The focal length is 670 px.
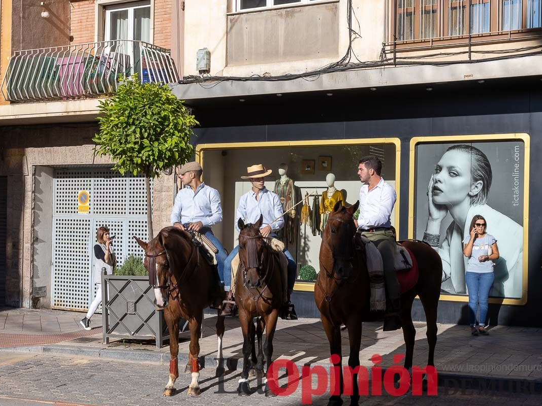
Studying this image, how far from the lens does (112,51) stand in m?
15.7

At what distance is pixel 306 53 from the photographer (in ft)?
42.6

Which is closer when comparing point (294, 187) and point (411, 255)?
point (411, 255)

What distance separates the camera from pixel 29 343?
1109 cm

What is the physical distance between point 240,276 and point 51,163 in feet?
30.8

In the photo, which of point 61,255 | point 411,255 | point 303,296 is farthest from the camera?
point 61,255

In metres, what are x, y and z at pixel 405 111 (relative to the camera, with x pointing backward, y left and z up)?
(-12.38, -2.50, 1.69)

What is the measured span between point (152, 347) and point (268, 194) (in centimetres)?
314

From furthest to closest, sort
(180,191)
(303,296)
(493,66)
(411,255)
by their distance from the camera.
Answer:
(303,296) > (493,66) > (180,191) > (411,255)

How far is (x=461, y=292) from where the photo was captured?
1200 cm

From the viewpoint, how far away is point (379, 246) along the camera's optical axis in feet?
23.8

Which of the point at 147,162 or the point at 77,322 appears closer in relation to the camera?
the point at 147,162

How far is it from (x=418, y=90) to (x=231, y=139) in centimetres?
397

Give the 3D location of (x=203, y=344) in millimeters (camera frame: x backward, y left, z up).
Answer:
(-10198, 1028, -2176)

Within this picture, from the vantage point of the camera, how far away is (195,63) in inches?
550

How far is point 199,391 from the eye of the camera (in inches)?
295

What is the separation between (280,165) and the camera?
14.1 meters

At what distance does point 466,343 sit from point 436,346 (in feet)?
1.63

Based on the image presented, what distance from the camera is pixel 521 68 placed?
10.9m

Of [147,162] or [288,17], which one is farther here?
[288,17]

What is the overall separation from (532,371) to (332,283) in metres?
3.07

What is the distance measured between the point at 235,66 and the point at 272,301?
7214mm

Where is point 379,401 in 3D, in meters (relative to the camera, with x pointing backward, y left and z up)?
(-7.23, -1.17, -2.15)
